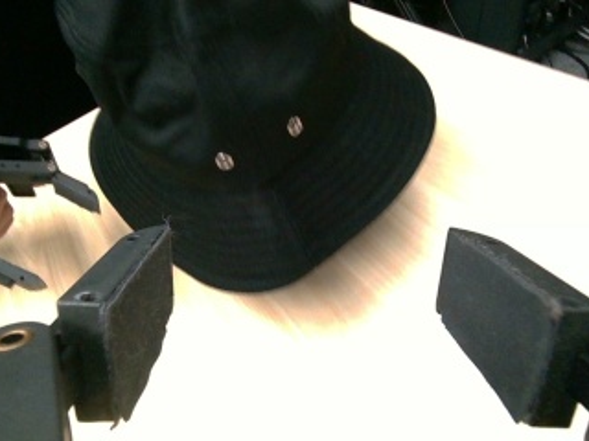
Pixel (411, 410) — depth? about 25.1 centimetres
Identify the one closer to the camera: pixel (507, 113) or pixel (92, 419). pixel (92, 419)
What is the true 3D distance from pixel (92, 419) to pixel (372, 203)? about 21.1 centimetres
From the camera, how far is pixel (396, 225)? about 33.7 centimetres
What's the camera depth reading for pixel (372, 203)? about 25.5 centimetres
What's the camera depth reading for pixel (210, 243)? about 24.8 centimetres
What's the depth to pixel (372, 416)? about 25.3 centimetres
